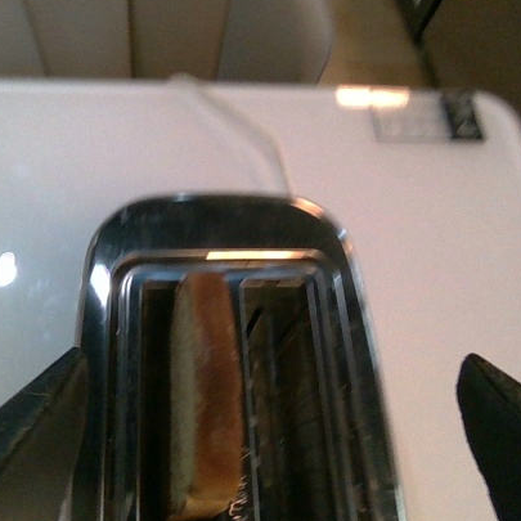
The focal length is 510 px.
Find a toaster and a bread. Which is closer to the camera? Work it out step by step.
Toaster: pixel (107, 327), depth: about 25.8 cm
Bread: pixel (206, 390), depth: about 20.0 cm
Compare the depths: 20.0 < 25.8
Answer: bread
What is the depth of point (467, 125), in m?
0.604
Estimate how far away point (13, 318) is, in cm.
44.6
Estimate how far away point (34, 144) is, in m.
0.526
